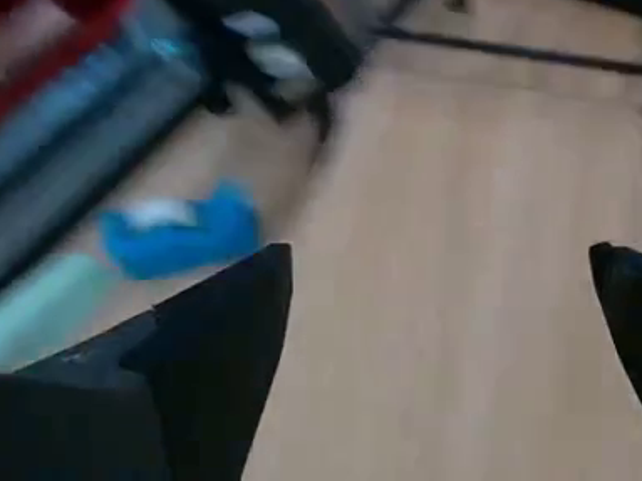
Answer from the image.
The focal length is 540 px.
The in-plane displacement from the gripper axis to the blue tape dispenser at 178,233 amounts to 0.18 metres to the left and 0.13 metres down.
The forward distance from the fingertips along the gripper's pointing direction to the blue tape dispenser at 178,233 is 0.29 metres.
